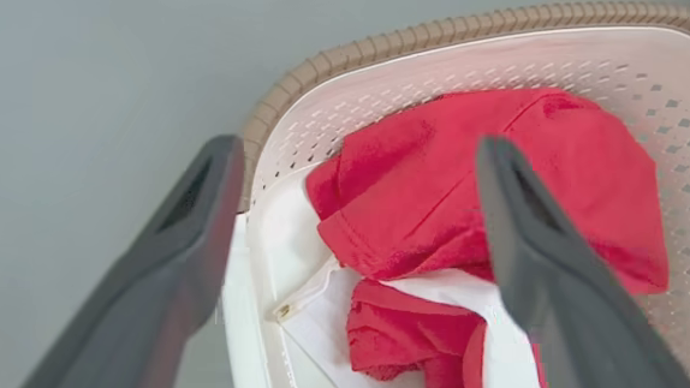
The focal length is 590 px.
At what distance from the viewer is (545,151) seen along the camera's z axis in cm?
29.9

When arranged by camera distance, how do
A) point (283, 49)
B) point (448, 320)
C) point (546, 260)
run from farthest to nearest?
1. point (283, 49)
2. point (448, 320)
3. point (546, 260)

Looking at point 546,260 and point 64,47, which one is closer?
point 546,260

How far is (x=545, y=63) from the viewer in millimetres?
304

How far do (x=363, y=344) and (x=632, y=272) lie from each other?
14.0cm

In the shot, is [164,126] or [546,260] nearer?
[546,260]

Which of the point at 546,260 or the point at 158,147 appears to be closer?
the point at 546,260

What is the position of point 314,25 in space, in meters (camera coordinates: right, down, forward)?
(-0.020, -0.112, 0.379)

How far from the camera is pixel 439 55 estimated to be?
0.254 metres

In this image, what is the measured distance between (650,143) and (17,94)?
0.355m

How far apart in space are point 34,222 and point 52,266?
0.025 meters

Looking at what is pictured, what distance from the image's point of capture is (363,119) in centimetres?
29.8

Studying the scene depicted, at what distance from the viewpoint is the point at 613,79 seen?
1.042 feet

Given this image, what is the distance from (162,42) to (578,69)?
239 millimetres

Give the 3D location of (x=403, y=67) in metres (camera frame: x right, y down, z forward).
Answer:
(0.026, -0.055, 0.253)

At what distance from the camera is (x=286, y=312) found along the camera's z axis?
1.067 feet

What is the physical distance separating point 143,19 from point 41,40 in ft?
0.190

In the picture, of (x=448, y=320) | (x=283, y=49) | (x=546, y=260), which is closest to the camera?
(x=546, y=260)

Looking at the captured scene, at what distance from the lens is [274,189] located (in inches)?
12.39

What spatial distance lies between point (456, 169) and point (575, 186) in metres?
0.058

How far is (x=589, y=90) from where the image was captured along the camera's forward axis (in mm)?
327

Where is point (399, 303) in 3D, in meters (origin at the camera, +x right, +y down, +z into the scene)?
(0.027, 0.052, 0.296)

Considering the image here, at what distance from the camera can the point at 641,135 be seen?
1.093 feet
